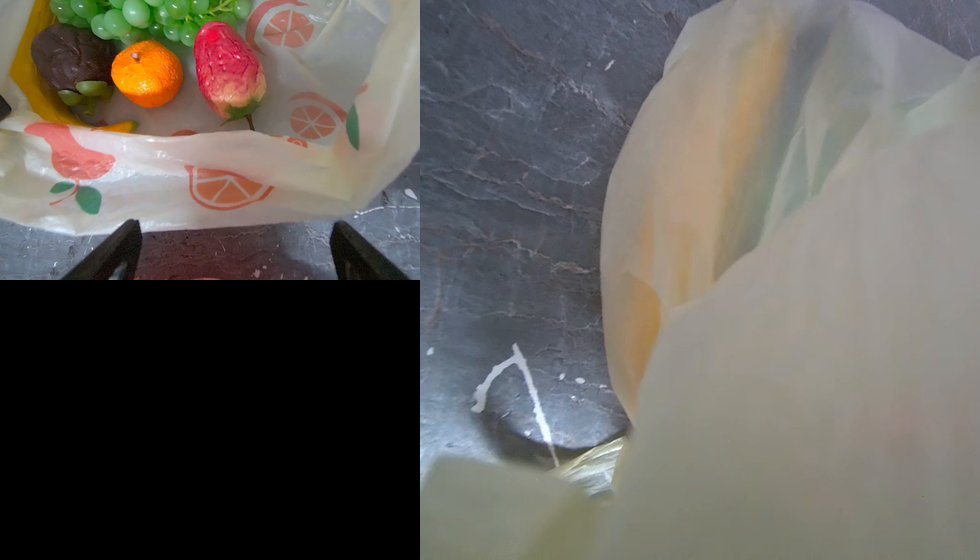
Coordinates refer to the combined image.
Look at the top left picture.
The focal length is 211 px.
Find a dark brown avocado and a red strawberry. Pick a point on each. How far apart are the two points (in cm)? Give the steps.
Dark brown avocado: at (68, 57), depth ≈ 16.5 cm
Red strawberry: at (228, 67), depth ≈ 14.8 cm
Gap in the image plane ≈ 12.6 cm
Depth gap = 16.5 - 14.8 = 1.7 cm
Straight-line distance = sqrt(gap in the image plane^2 + depth gap^2) = sqrt(12.6^2 + 1.7^2) = 12.7 cm
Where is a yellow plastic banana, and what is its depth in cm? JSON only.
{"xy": [30, 76], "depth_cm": 17.5}
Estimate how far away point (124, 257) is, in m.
0.079
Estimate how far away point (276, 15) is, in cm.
19.7
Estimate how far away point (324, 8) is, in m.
0.191
